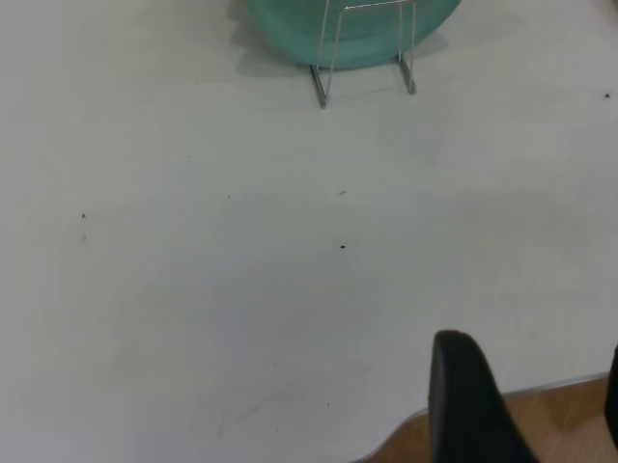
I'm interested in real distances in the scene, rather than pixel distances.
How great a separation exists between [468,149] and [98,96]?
0.342 metres

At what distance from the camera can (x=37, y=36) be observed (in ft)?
1.926

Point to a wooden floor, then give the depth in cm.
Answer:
(571,415), 42.5 cm

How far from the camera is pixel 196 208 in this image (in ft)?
1.645

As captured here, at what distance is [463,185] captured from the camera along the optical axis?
0.511 meters

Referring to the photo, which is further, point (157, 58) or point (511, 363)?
point (157, 58)

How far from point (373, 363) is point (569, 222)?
0.206 m

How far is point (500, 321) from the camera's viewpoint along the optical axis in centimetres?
45.7

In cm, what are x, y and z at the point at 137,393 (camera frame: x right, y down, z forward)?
(-12.9, 11.3, 43.3)

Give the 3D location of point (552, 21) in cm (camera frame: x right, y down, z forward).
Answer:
(23.6, -21.6, 59.4)

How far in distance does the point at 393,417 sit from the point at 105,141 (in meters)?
0.342

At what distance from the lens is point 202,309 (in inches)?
18.19

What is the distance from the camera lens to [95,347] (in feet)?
1.471

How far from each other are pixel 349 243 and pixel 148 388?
0.191 metres

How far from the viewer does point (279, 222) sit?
1.627ft

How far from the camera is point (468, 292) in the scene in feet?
1.535

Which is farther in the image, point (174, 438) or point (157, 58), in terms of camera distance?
point (157, 58)
